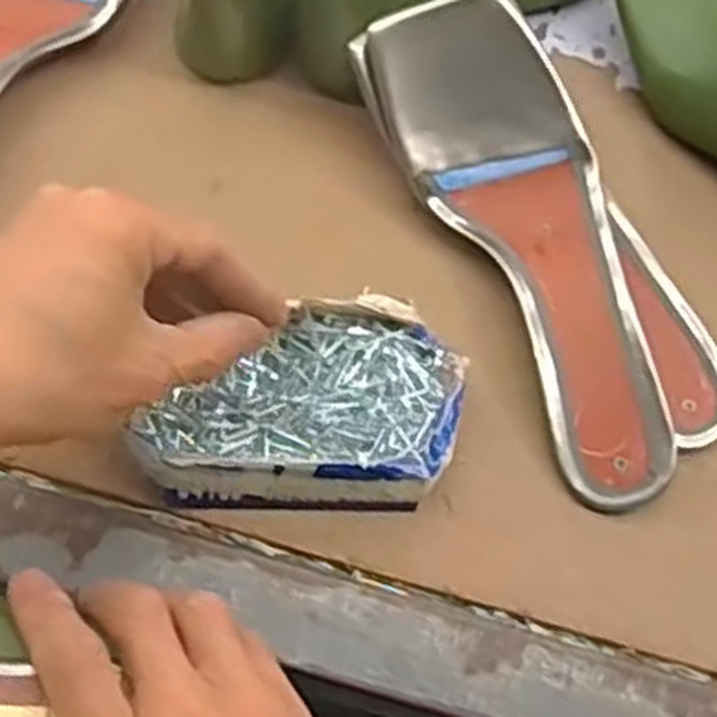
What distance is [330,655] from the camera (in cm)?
37.7

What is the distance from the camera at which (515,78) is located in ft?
1.513

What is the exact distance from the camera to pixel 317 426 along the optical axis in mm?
404

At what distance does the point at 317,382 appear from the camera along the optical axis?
1.357 feet

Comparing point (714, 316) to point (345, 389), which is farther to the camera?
point (714, 316)

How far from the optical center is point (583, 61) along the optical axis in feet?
1.748

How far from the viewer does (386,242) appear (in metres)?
0.466

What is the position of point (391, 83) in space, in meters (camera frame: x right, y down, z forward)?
(0.015, -0.121, 0.458)

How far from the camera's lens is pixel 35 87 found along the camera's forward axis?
0.468m

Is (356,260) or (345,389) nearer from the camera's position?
(345,389)

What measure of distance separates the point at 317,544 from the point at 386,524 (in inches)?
1.13

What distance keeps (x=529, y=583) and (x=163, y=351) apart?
0.173m

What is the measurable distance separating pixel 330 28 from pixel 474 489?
21.7 centimetres

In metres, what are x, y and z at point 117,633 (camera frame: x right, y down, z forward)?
(-0.076, 0.087, 0.320)

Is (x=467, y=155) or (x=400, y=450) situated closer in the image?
(x=400, y=450)

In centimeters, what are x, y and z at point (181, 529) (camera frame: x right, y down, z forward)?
(-6.9, 6.7, 39.7)

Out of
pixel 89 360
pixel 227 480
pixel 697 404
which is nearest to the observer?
pixel 89 360

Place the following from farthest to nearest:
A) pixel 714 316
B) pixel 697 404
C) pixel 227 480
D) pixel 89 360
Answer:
pixel 714 316 → pixel 697 404 → pixel 227 480 → pixel 89 360

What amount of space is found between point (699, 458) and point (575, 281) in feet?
0.298

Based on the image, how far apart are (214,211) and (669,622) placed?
26.0 centimetres

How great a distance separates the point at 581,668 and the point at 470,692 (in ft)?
0.142

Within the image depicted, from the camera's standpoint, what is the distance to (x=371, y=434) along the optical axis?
1.312 ft

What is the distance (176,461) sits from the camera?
1.247 feet
